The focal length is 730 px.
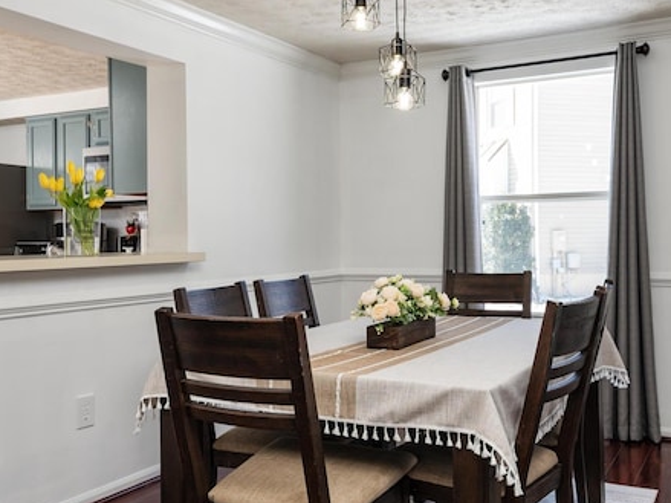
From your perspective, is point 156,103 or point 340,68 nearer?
point 156,103

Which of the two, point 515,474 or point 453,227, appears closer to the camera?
point 515,474

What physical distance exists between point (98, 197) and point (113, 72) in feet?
4.22

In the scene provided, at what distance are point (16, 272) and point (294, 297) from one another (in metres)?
1.12

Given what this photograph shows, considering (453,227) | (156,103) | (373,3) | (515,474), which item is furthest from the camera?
(453,227)

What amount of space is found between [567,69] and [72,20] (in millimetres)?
2812

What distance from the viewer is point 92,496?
3227 millimetres

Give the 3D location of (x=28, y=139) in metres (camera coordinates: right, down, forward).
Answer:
(-2.59, -0.94, 6.16)

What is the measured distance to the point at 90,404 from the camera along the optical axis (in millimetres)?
3224

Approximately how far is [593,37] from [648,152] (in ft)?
2.47

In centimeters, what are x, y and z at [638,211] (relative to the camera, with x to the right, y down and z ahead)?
(169, -22, 406)

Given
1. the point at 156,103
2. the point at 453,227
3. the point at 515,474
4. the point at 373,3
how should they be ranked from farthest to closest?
the point at 453,227 → the point at 156,103 → the point at 373,3 → the point at 515,474

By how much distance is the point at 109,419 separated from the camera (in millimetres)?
3323

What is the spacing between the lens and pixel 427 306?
2513mm

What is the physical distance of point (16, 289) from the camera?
2.88 metres

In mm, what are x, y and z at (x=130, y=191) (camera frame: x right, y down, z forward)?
(-1196, -349, 4258)

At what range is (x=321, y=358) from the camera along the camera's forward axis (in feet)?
7.40

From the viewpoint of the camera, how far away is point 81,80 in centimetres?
554

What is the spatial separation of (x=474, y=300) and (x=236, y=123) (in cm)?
164

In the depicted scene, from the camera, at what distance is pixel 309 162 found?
4.78 meters

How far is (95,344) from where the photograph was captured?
3247 mm

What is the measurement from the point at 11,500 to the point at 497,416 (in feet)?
6.73

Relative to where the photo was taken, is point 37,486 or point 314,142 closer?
point 37,486
